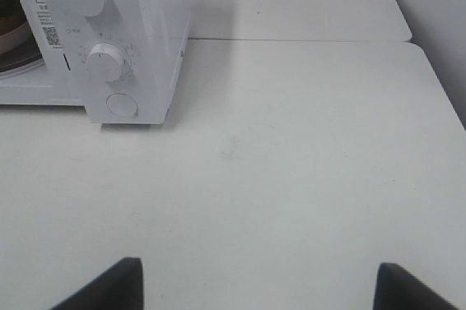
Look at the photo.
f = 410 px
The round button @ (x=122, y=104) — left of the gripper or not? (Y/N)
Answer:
Y.
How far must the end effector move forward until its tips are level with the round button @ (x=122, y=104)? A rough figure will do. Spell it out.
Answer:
Four hundred millimetres.
